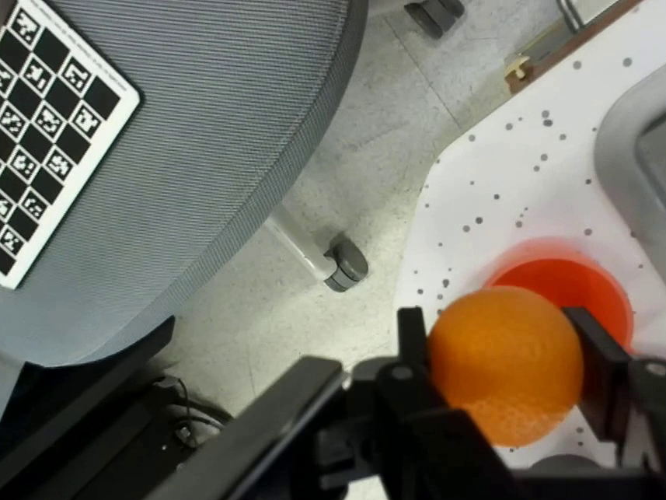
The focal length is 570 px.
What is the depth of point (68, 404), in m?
0.70
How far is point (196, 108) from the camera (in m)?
0.35
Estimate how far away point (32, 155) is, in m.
0.38
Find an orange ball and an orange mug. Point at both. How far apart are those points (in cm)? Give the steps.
Orange ball: at (506, 358), depth: about 13.9 cm
Orange mug: at (544, 267), depth: about 22.5 cm
Difference across the image: about 3.9 cm
Depth difference = 22.5 - 13.9 = 8.6 cm
Straight-line distance = sqrt(difference across the image^2 + depth difference^2) = sqrt(3.9^2 + 8.6^2) = 9.4 cm
